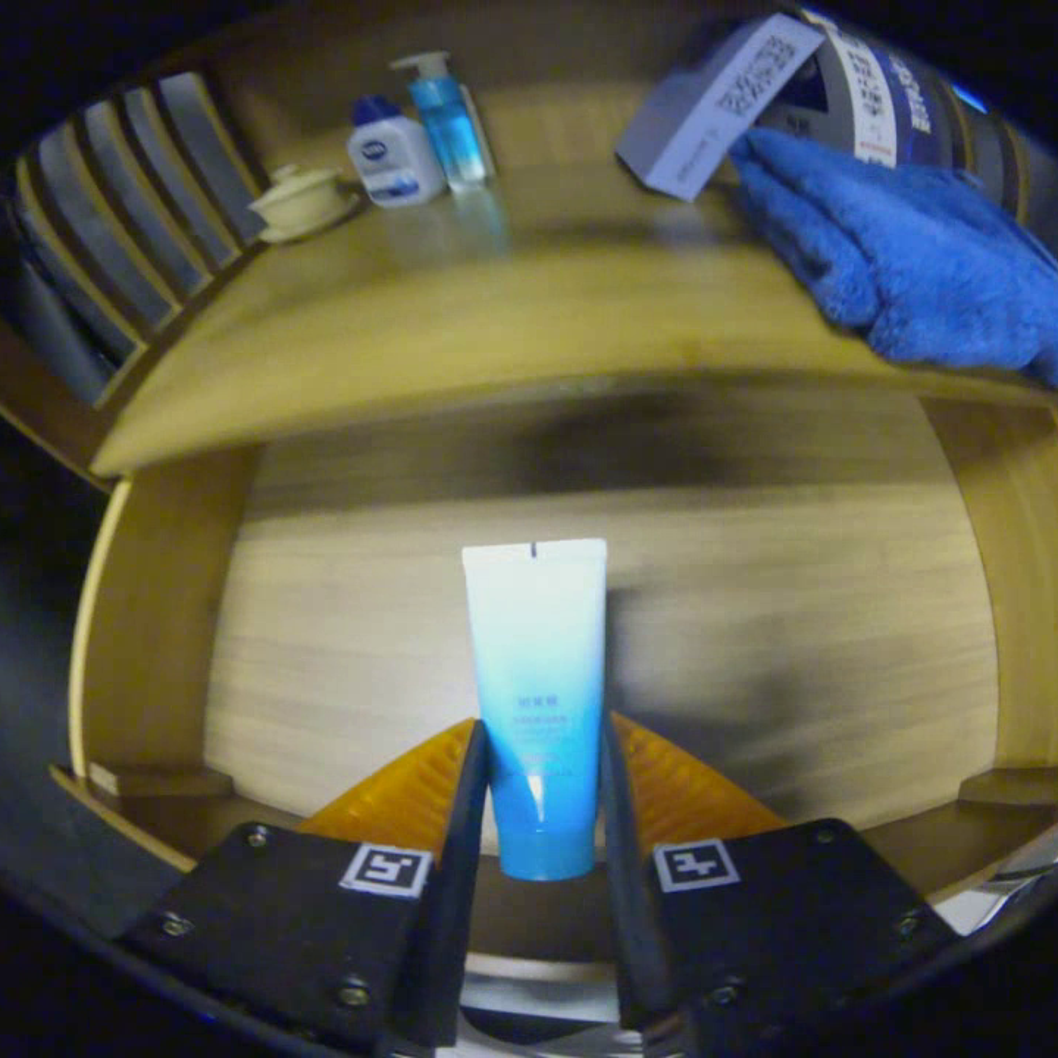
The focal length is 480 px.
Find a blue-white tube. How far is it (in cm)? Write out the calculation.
Location: (537, 675)
Edges: (479, 710), (603, 710)
Apparent span = 603 − 479 = 124 px
Real span ≈ 3.5 cm
Distance from the camera = focal length × real span / apparent span = 480 × 3.5 / 124 = 13.5 cm
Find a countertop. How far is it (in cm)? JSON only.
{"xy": [478, 316], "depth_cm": 17.8}
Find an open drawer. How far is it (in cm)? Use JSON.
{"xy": [772, 645], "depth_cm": 23.0}
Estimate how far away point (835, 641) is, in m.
0.225
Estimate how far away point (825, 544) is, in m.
0.248
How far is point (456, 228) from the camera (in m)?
0.230
